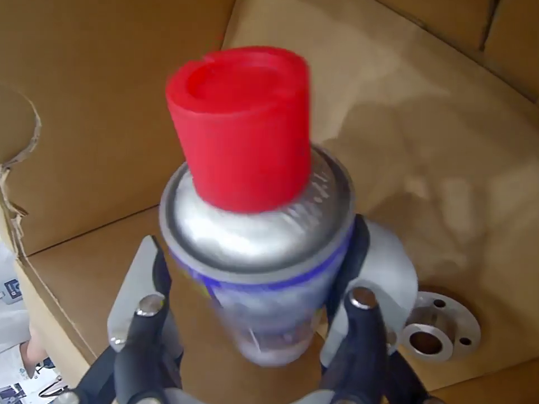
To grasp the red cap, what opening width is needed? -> 3.2 centimetres
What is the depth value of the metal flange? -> 15.7 centimetres
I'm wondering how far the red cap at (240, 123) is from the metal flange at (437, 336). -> 17.5 centimetres
